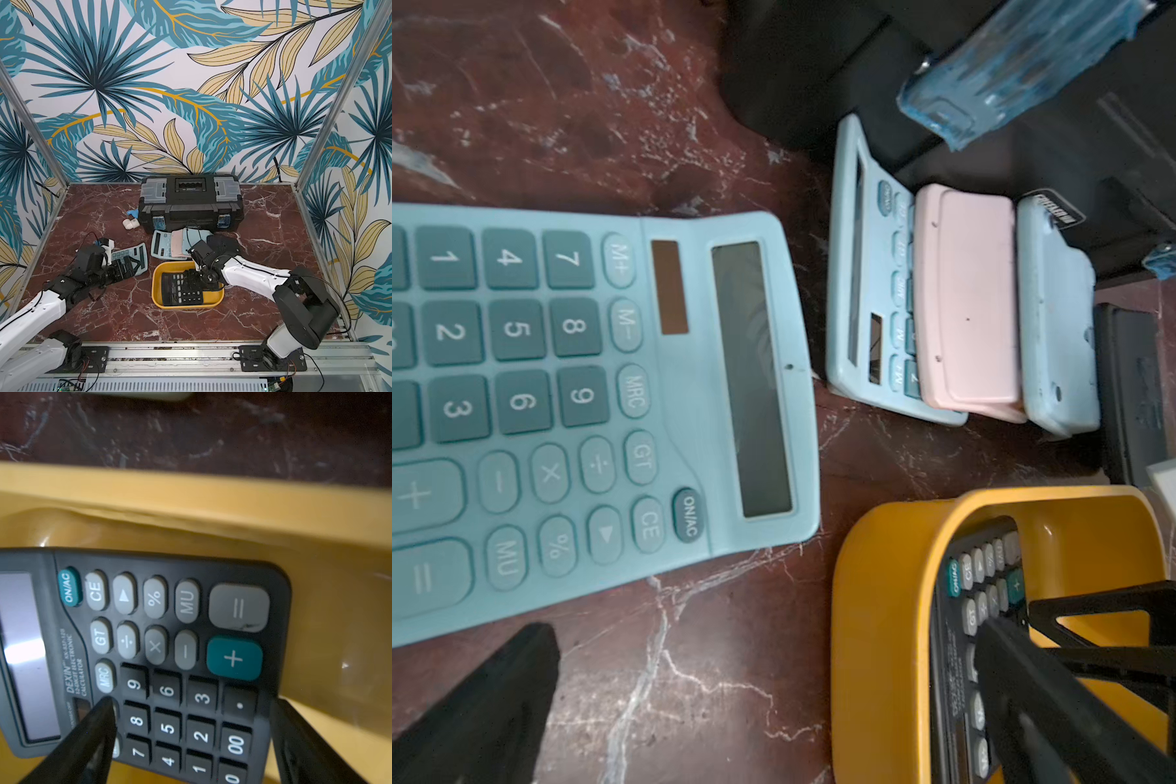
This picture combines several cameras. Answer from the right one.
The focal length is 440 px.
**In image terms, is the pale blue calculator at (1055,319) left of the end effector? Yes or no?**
no

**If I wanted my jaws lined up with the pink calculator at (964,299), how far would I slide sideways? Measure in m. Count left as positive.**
-0.109

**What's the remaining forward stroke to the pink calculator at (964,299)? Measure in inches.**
6.8

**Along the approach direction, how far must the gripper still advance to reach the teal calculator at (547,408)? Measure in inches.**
2.4

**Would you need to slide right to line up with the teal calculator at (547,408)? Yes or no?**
no

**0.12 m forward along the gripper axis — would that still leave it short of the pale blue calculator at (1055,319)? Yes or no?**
yes

